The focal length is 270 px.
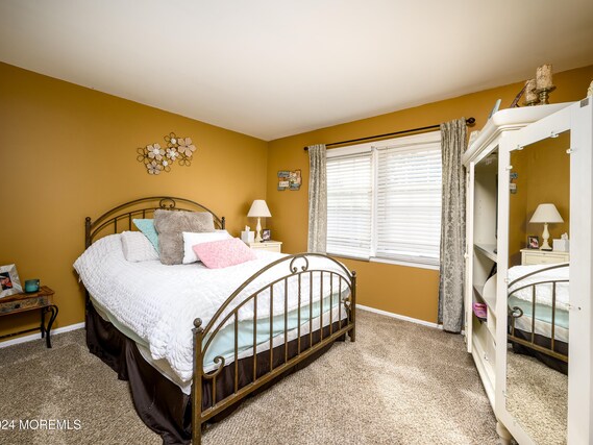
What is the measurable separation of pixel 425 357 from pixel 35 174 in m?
3.97

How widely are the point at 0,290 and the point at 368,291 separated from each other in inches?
142

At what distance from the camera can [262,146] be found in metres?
4.68

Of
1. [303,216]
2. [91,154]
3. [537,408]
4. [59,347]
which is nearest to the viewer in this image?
[537,408]

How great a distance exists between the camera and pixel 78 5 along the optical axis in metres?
1.75

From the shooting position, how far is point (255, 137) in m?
4.55

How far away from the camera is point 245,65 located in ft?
7.75

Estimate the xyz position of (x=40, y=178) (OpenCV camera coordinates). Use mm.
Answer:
(-2441, -420, 2694)

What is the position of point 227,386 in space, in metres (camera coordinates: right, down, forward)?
(-0.39, 0.95, 1.57)

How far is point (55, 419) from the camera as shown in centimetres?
164

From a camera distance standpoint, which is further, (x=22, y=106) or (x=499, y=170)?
(x=22, y=106)

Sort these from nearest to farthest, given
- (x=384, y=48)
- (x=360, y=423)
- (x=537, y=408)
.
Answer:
(x=537, y=408)
(x=360, y=423)
(x=384, y=48)

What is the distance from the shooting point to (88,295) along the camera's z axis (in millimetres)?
2883

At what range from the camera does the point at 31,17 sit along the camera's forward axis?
1.89 meters

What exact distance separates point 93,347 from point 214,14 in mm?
2841

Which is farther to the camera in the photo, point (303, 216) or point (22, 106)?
point (303, 216)

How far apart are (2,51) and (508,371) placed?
14.0ft

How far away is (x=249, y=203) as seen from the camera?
4.51 meters

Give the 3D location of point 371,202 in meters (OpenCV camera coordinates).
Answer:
(1.02, -0.27, 3.51)

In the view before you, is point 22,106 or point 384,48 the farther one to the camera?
point 22,106

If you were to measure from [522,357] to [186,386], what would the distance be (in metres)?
1.69

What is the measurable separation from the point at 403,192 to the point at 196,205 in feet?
9.14

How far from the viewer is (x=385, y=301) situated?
3.33 meters
